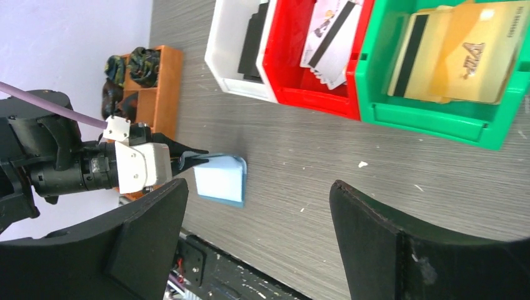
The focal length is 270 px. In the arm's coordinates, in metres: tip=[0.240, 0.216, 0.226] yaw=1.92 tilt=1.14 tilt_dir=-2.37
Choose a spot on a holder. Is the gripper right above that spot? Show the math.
Holder: pixel (217, 182)
Where the gripper would land: (382, 183)
Error right in the picture ≈ -0.274 m
Error up in the picture ≈ 0.001 m
Picture right, in the arm's axes = (cos(yaw), sin(yaw)) = (cos(1.92), sin(1.92)) = (-0.342, 0.940)
Picture up, in the arm's axes = (-sin(yaw), cos(yaw)) = (-0.940, -0.342)
Move = error right × picture right + error up × picture up = -0.274 × (-0.342, 0.940) + 0.001 × (-0.940, -0.342) = (0.093, -0.258) m
Target = tip + move = (0.240, 0.216) + (0.093, -0.258) = (0.333, -0.042) m
Distance to move = √(0.093² + (-0.258)²) = 0.274 m
Lined up (within 0.02 m)? 0.274 ≥ 0.02, so no
